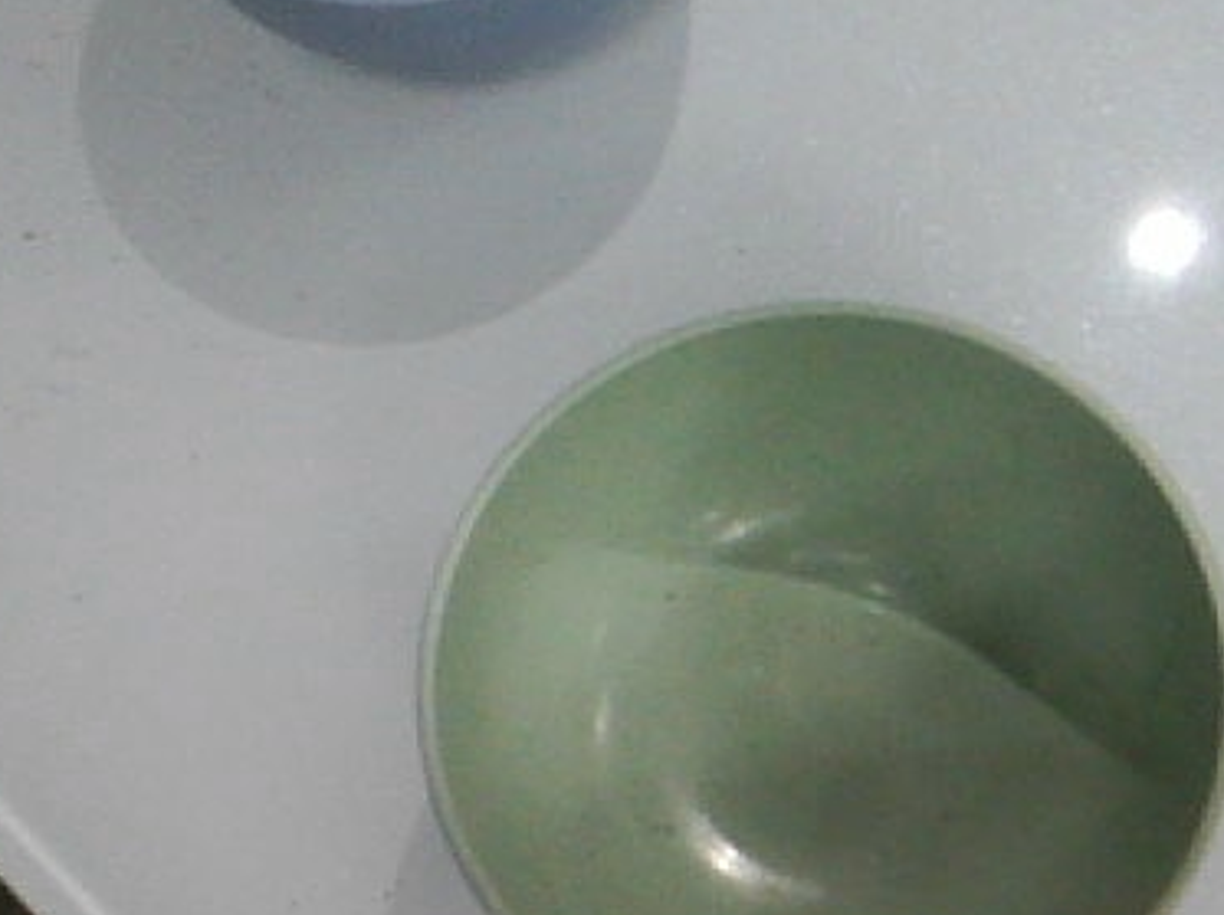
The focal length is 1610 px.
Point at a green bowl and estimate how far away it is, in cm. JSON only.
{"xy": [828, 664], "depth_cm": 31.0}
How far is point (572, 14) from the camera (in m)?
0.329
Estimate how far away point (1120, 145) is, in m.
0.356
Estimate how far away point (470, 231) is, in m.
0.356
